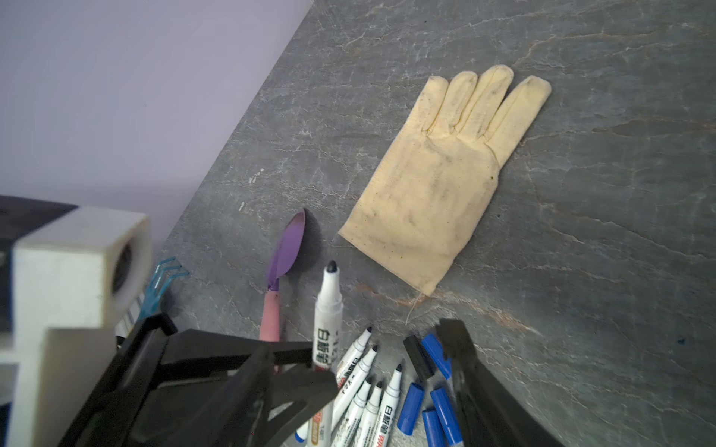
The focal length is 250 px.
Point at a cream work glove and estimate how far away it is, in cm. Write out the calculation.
Position in the image: (421, 205)
Endpoints: (385, 267), (504, 65)
Apparent span = sqrt((504 - 385)^2 + (267 - 65)^2) = 234 px
Physical span ≈ 24.4 cm
Depth = focal length * physical span / apparent span = 250 * 24.4 / 234 = 26.1 cm
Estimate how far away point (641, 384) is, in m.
0.167
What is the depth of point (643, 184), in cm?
20.1
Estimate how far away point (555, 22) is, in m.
0.282
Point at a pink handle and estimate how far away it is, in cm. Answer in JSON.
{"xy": [269, 331], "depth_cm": 28.9}
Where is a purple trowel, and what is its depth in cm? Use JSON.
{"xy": [289, 244], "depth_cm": 31.9}
